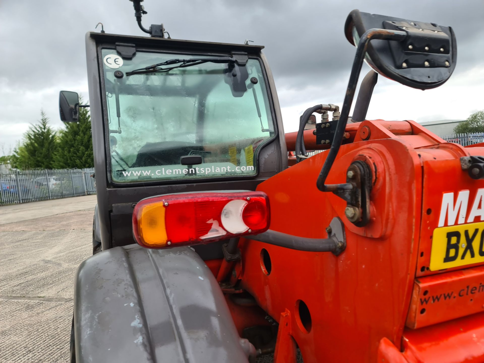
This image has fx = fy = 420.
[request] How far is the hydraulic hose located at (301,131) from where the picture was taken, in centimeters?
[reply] approx. 196.0 centimeters
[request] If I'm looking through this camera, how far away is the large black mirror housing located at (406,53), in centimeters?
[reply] approx. 101.6 centimeters
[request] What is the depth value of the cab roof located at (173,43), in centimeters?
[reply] approx. 196.7 centimeters
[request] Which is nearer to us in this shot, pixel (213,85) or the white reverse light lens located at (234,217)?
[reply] the white reverse light lens located at (234,217)
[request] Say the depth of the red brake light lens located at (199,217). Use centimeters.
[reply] approx. 102.5 centimeters
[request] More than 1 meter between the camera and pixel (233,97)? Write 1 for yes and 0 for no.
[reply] 1
